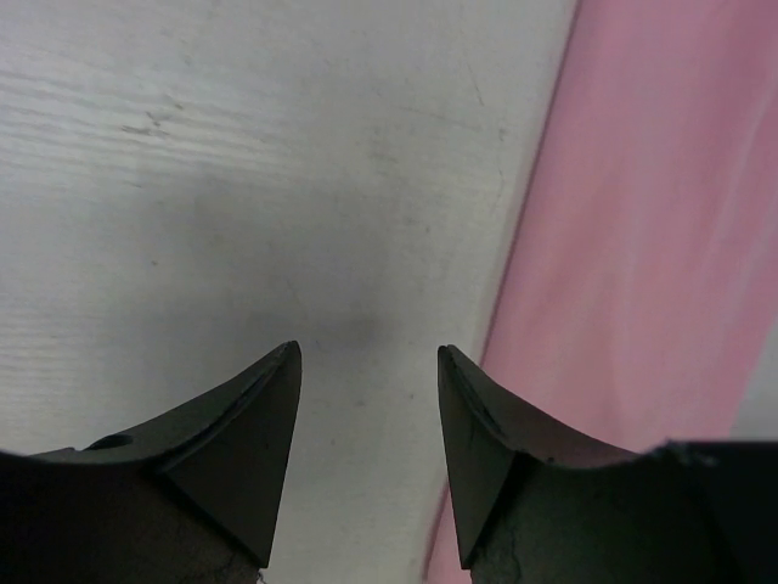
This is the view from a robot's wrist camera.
lateral offset of the pink cloth at (638, 301) from the gripper fingers? I need it in m. Use signs: + is right. 0.138
would 0.03 m of forward travel leave the gripper short of the pink cloth at (638, 301) yes
